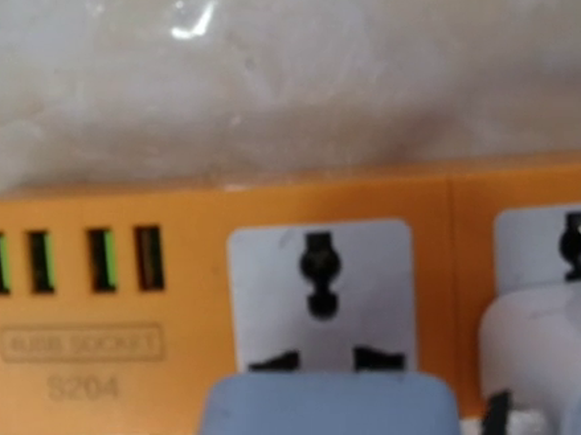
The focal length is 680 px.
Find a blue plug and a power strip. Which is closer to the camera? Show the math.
Blue plug: at (249, 402), depth ≈ 9.7 cm
Power strip: at (99, 306), depth ≈ 12.2 cm
Comparison: 9.7 < 12.2
Closer to the camera: blue plug
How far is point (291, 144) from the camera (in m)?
0.15
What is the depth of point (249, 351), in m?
0.12
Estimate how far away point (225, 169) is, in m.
0.15
